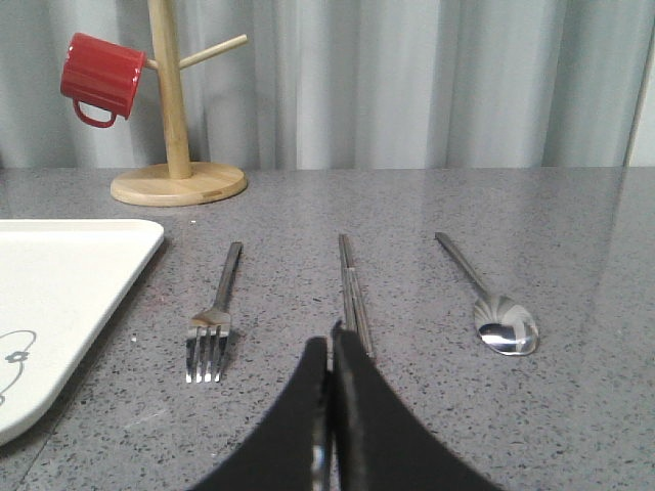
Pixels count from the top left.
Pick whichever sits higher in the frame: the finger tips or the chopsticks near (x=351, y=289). the chopsticks near (x=351, y=289)
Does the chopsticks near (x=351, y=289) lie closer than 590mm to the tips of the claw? yes
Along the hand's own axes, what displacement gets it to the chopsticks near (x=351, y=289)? 1.5cm right / 9.4cm down / 22.6cm forward
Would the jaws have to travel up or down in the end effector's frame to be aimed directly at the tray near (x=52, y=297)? down
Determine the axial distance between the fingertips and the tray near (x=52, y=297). 21.1cm
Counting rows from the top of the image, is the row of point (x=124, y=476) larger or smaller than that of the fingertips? larger
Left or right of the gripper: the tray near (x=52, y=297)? left
